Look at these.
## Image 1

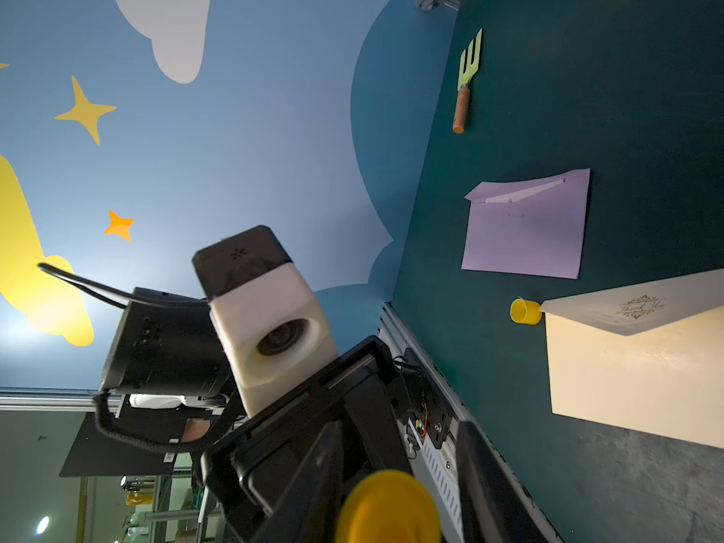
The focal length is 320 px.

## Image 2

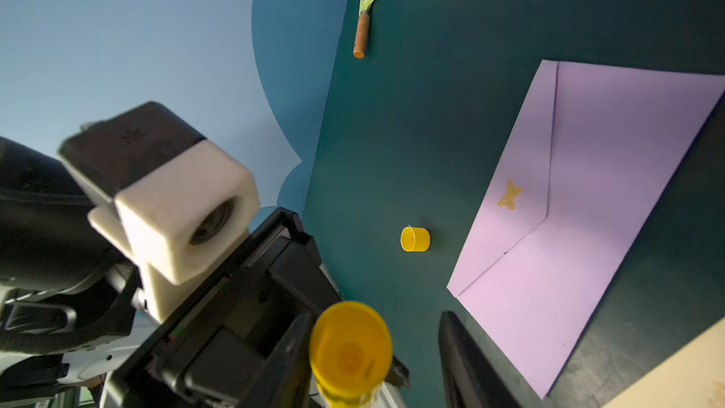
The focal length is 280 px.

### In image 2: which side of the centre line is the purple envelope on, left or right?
right

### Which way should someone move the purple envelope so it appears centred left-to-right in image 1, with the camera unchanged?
left

